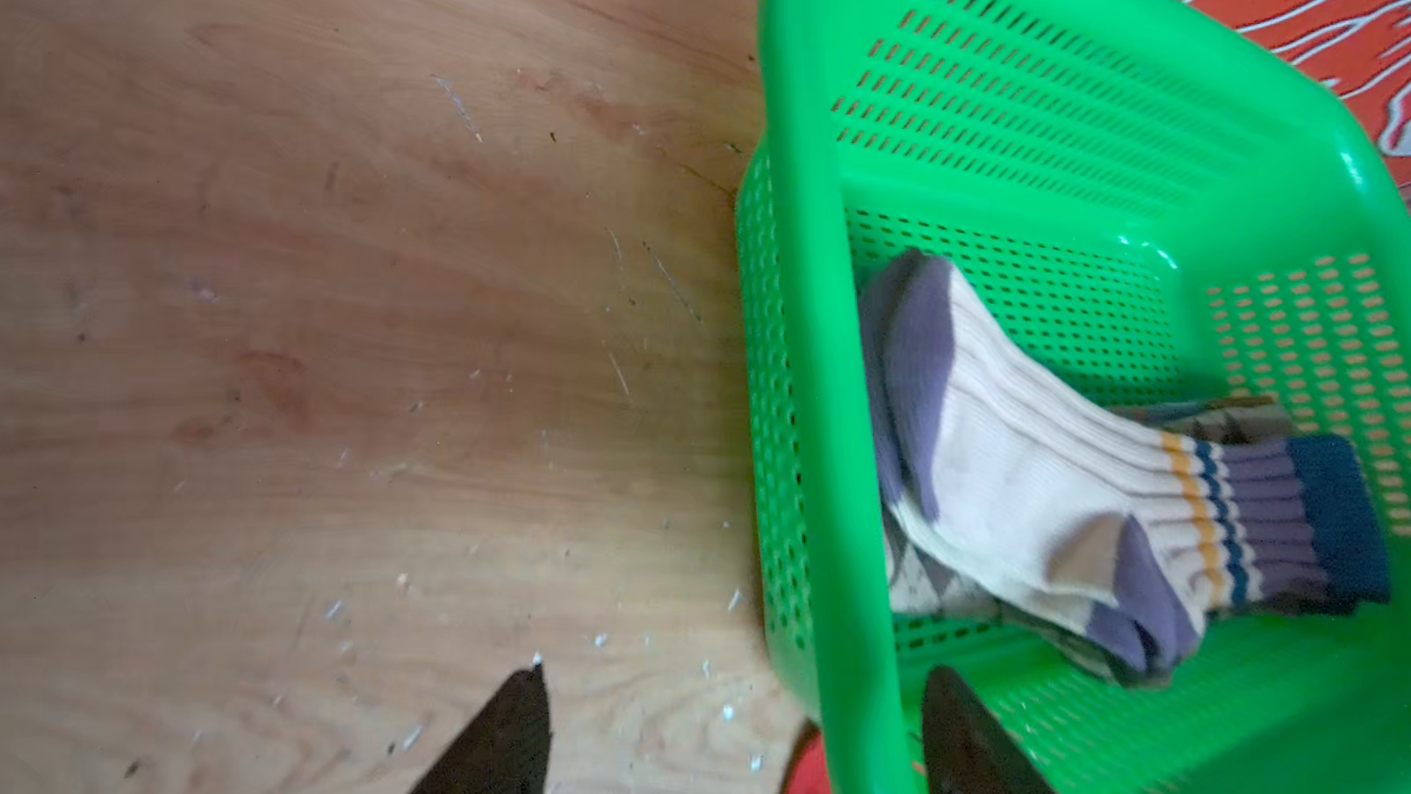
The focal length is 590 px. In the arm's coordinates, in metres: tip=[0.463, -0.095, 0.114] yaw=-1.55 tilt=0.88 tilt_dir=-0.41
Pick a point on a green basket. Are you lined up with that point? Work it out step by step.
Green basket: pixel (1061, 102)
Spot straight below the gripper: (585, 638)
Gap right in the image ~ 0.162 m
Gap up in the image ~ 0.186 m
Image right, in the arm's axes = (cos(yaw), sin(yaw)) = (cos(-1.55), sin(-1.55)) = (0.021, -1.000)
Image up, in the arm's axes = (-sin(yaw), cos(yaw)) = (1.000, 0.021)
Move = gap right * image right + gap up * image up = 0.162 * (0.021, -1.000) + 0.186 * (1.000, 0.021) = (0.189, -0.158) m
Target = tip + move = (0.463, -0.095) + (0.189, -0.158) = (0.652, -0.253) m
Length of the move = sqrt(0.189**2 + (-0.158)**2) = 0.246 m
Lined up (within 0.02 m)? 0.246 >= 0.02, so no
